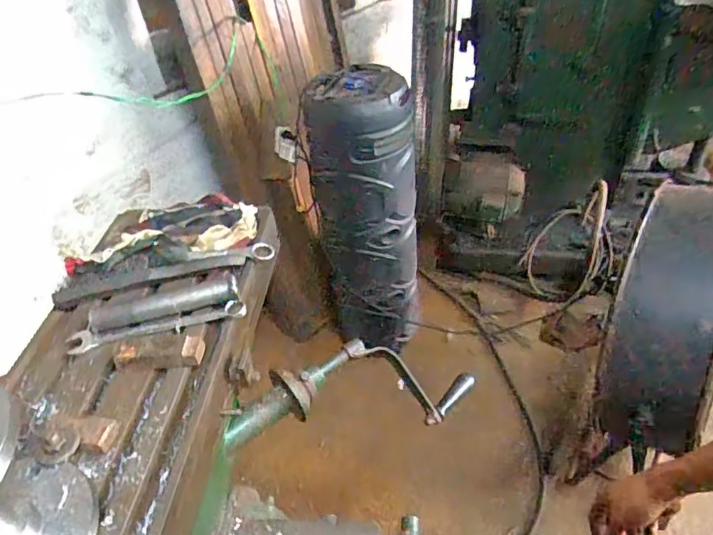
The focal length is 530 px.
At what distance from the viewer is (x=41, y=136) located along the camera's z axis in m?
1.39

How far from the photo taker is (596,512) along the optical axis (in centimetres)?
68.2

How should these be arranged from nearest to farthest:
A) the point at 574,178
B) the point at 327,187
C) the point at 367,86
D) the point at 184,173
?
the point at 367,86 < the point at 327,187 < the point at 184,173 < the point at 574,178

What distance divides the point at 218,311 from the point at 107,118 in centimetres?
103.7

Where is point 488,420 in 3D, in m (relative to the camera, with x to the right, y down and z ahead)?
(0.391, 0.455, 1.578)

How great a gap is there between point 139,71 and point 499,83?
1195 mm

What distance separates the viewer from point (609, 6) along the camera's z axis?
5.995 feet

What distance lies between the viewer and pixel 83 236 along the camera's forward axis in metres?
1.55

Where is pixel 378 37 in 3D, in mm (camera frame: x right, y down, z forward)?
(89, -936, 2175)

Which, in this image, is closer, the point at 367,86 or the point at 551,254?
the point at 367,86

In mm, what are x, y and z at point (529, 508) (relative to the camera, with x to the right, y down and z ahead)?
(452, 629, 1382)

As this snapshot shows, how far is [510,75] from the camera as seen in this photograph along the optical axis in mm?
1907

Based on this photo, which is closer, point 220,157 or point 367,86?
point 367,86

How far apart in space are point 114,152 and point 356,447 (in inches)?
43.78

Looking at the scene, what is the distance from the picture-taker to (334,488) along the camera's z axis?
1456 millimetres

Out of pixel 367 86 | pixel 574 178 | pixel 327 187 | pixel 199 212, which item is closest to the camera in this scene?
pixel 199 212

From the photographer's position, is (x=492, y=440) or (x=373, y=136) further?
(x=492, y=440)

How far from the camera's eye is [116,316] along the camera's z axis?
66.5cm

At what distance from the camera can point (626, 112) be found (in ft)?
6.12

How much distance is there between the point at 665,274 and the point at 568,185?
83.2 centimetres

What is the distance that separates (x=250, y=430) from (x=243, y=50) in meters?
1.07

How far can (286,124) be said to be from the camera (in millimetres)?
1531

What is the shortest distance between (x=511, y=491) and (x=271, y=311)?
0.87 m
